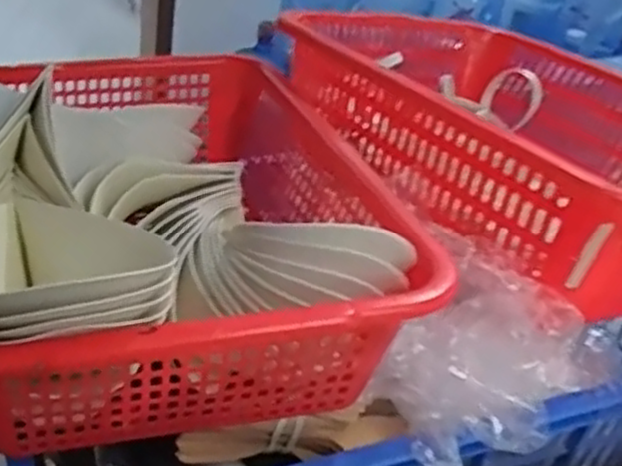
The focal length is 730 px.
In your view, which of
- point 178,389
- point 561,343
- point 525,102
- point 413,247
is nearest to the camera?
point 178,389

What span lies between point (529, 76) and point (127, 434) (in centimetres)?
62.2

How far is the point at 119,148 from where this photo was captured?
0.630 meters

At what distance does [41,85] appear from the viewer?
53.3 centimetres

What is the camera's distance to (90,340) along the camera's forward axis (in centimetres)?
35.8

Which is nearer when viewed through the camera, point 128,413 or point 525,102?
point 128,413

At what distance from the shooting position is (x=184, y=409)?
1.428ft

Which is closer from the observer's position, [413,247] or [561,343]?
[413,247]

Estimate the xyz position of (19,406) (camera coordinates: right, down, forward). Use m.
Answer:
(-0.163, 0.098, 0.383)

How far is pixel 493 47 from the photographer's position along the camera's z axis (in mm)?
892

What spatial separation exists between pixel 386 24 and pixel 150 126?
0.321m

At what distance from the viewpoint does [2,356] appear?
0.336m

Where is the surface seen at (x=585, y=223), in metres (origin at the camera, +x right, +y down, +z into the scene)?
(0.170, -0.006, 0.526)

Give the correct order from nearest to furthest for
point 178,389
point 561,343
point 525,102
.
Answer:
1. point 178,389
2. point 561,343
3. point 525,102

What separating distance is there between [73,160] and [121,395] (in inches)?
9.79

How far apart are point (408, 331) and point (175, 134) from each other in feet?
0.932

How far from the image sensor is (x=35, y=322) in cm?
33.8

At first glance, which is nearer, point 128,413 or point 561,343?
point 128,413

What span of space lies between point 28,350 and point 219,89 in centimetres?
43.6

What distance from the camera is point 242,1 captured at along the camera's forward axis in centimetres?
220.6

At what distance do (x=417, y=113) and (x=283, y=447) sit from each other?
0.335 m

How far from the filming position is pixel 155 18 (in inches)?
85.06

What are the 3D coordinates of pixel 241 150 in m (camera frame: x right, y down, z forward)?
(-0.072, -0.081, 0.723)
